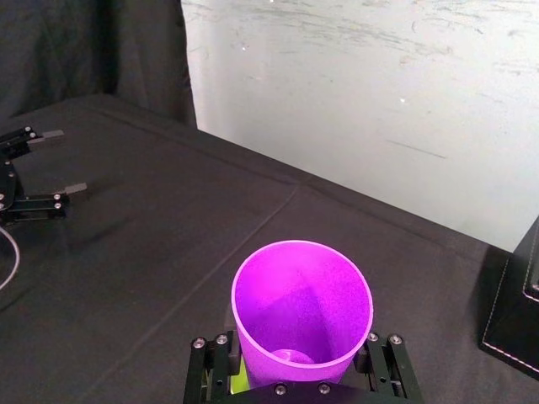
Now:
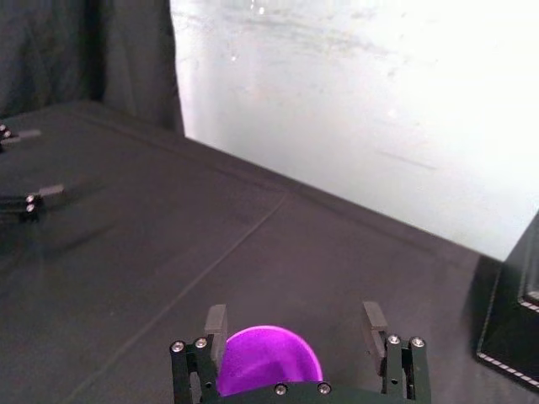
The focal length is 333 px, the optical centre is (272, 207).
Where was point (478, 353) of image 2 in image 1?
[483, 341]
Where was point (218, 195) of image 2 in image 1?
[231, 188]
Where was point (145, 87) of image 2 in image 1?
[156, 79]
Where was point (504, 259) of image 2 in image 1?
[511, 251]
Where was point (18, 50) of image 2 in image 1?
[35, 46]
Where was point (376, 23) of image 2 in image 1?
[387, 12]
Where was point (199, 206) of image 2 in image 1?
[213, 199]
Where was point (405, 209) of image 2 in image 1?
[416, 198]
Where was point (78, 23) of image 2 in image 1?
[90, 17]
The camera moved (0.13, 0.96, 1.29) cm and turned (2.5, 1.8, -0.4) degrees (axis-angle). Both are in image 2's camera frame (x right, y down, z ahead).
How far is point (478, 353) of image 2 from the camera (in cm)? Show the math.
Same point in image 1: (483, 341)
Lens distortion: small
Without the rotation = (483, 341) rotated by (-2.5, -1.8, 0.4) degrees = (471, 357)
Disparity in x = 471 - 478 = -7 px, too small to triangulate
Depth ≈ 28.3 cm
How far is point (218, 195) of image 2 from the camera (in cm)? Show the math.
Same point in image 1: (231, 188)
Lens distortion: small
Without the rotation = (231, 188) rotated by (-2.5, -1.8, 0.4) degrees = (220, 202)
Disparity in y = 202 - 195 = 7 px, too small to triangulate
Depth ≈ 47.3 cm
